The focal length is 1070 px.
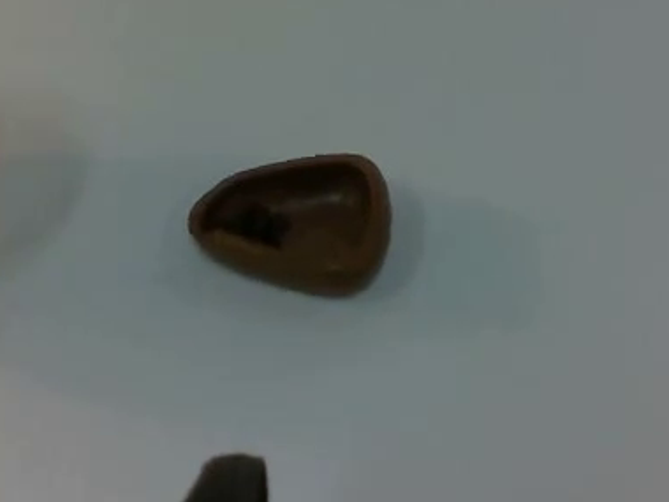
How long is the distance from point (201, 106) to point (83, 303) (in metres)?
0.14

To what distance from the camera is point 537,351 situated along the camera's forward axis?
46.8 cm

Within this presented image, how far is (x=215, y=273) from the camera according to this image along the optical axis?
503 millimetres

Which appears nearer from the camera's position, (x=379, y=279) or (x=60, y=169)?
(x=379, y=279)

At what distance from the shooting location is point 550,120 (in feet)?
1.84

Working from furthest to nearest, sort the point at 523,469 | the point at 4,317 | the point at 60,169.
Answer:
the point at 60,169
the point at 4,317
the point at 523,469

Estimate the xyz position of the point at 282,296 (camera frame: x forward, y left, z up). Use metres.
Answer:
(0.493, 0.024, -0.021)

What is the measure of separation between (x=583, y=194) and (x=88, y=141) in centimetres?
25.6

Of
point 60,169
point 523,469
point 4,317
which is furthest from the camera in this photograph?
point 60,169

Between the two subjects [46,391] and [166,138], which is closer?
[46,391]

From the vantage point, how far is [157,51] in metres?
0.61

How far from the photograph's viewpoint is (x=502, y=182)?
534 millimetres

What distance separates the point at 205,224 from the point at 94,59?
16.6 cm

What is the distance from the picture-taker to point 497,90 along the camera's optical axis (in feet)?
1.90

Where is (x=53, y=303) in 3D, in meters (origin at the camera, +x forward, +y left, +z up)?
(0.496, 0.130, -0.025)

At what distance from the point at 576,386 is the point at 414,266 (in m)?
0.09

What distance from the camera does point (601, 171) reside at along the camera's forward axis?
0.54 meters

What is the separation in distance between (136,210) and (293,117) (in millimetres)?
100

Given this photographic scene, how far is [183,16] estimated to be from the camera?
0.63 meters

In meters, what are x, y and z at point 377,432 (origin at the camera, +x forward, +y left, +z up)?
(0.445, -0.018, -0.075)

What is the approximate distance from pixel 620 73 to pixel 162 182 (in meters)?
0.25

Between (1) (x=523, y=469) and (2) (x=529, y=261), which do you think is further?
(2) (x=529, y=261)

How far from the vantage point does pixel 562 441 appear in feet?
1.44
